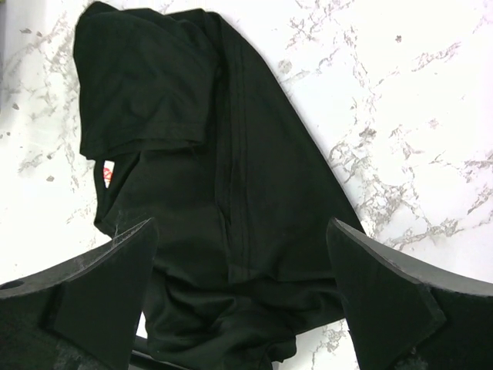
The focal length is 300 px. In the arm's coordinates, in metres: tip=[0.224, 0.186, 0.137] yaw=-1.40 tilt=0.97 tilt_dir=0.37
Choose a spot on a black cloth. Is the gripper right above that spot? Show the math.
Black cloth: at (212, 152)
Where the gripper would land: (280, 219)
Offset right in the picture ≈ -0.062 m
Offset up in the picture ≈ 0.063 m
Picture right, in the arm's axes = (cos(yaw), sin(yaw)) = (cos(-1.40), sin(-1.40)) = (0.170, -0.985)
Picture up, in the arm's axes = (-sin(yaw), cos(yaw)) = (0.985, 0.170)
Move = offset right × picture right + offset up × picture up = -0.062 × (0.170, -0.985) + 0.063 × (0.985, 0.170) = (0.052, 0.072) m
Target = tip + move = (0.224, 0.186) + (0.052, 0.072) = (0.276, 0.258) m
Length of the move = √(0.052² + 0.072²) = 0.089 m
Lined up (within 0.02 m)? 0.089 ≥ 0.02, so no
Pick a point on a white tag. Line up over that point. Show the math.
White tag: at (108, 166)
Where the gripper would land: (280, 219)
Offset right in the picture ≈ -0.175 m
Offset up in the picture ≈ 0.056 m
Picture right, in the arm's axes = (cos(yaw), sin(yaw)) = (cos(-1.40), sin(-1.40)) = (0.170, -0.985)
Picture up, in the arm's axes = (-sin(yaw), cos(yaw)) = (0.985, 0.170)
Move = offset right × picture right + offset up × picture up = -0.175 × (0.170, -0.985) + 0.056 × (0.985, 0.170) = (0.025, 0.182) m
Target = tip + move = (0.224, 0.186) + (0.025, 0.182) = (0.249, 0.368) m
Length of the move = √(0.025² + 0.182²) = 0.184 m
Already lined up (within 0.02 m)? 0.184 ≥ 0.02, so no
